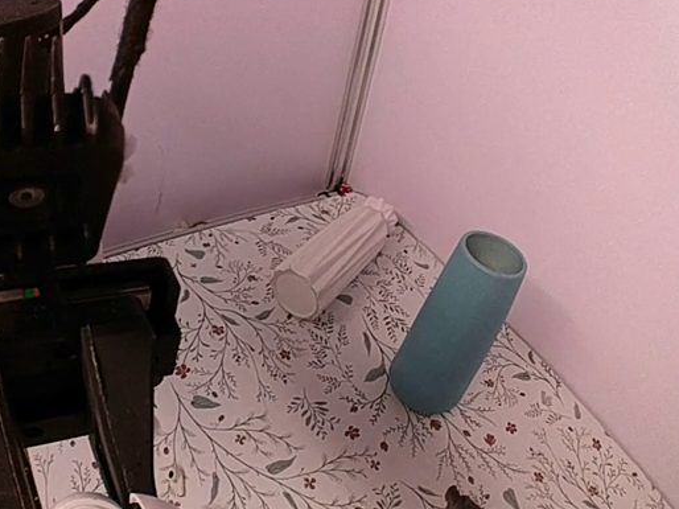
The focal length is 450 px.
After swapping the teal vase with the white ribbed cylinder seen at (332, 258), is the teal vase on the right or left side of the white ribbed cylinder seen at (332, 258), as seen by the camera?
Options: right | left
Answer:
left
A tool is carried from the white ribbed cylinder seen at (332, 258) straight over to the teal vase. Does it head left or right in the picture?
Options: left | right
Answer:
right
